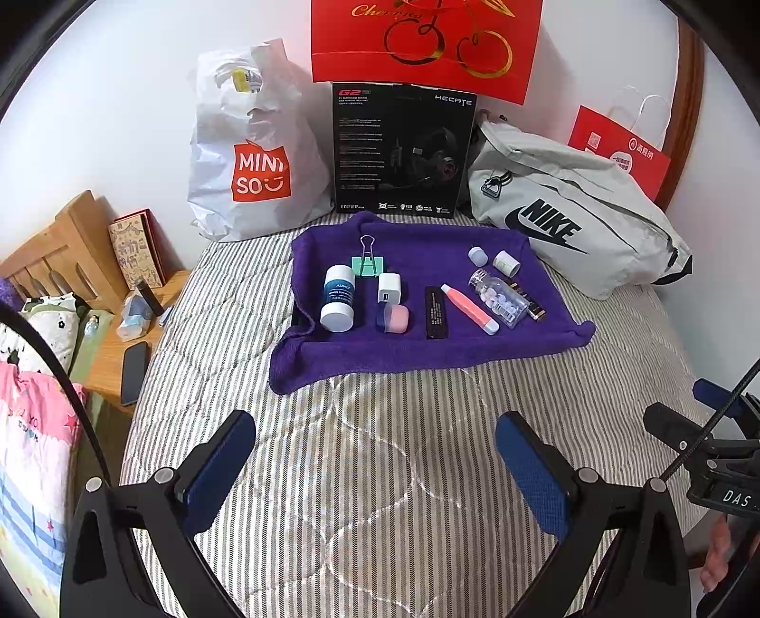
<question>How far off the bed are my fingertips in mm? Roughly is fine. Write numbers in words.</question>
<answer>One hundred forty-two millimetres.</answer>
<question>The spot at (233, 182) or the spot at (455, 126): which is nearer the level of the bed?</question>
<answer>The spot at (233, 182).</answer>
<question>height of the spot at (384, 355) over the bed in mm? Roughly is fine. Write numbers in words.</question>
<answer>Twenty-seven millimetres.</answer>
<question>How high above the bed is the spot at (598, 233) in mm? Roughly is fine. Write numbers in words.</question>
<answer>One hundred seven millimetres.</answer>
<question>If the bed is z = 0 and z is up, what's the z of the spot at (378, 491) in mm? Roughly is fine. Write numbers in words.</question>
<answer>Zero millimetres.</answer>
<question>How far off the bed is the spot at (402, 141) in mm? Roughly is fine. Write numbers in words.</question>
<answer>One hundred forty-three millimetres.</answer>
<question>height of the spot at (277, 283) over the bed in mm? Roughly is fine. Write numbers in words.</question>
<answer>Zero millimetres.</answer>
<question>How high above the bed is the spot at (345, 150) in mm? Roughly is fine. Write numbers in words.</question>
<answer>One hundred twenty-six millimetres.</answer>
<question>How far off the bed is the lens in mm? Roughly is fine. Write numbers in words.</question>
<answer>Two hundred sixty-seven millimetres.</answer>
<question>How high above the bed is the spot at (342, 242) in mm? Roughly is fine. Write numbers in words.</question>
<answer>Twenty-four millimetres.</answer>
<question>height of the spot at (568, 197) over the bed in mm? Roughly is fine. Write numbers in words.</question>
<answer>One hundred twenty-five millimetres.</answer>
